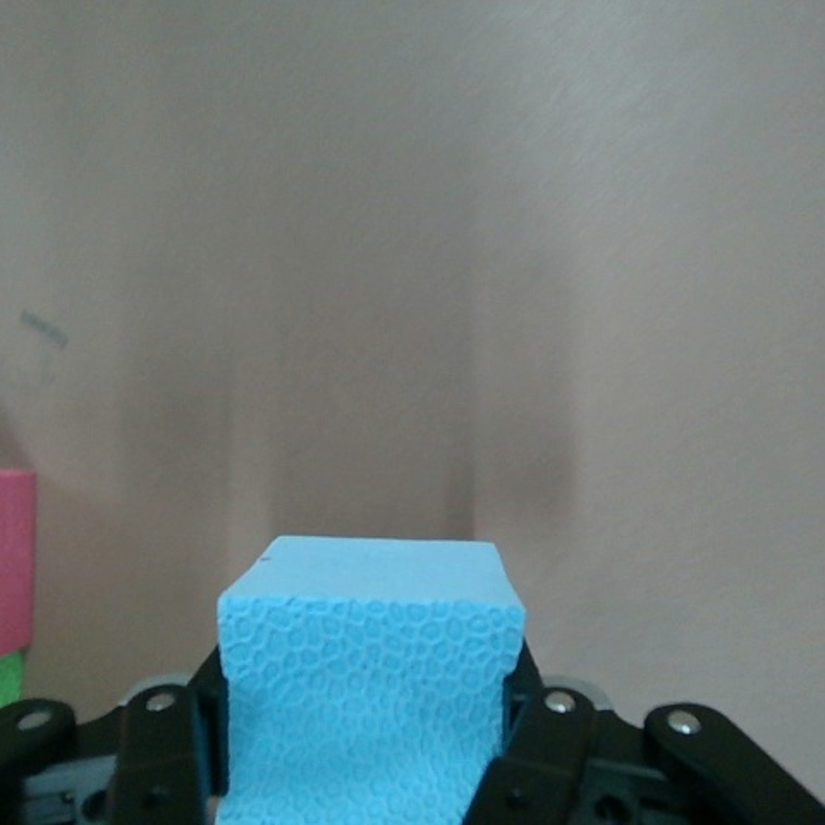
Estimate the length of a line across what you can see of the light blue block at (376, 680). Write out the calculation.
Actual size ≈ 4.9 cm
Edge pixels: (229, 680), (501, 680)
Size in pixels = 501 − 229 = 272 px
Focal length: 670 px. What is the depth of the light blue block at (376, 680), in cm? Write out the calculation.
Distance from the camera = focal length × actual size / size in pixels = 670 × 4.9 / 272 = 12.1 cm
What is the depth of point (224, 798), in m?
0.122
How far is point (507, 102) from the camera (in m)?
0.213
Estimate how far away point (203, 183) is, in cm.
22.3
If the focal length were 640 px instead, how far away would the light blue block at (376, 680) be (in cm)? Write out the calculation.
Distance from the camera = focal length × actual size / size in pixels = 640 × 4.9 / 272 = 11.5 cm
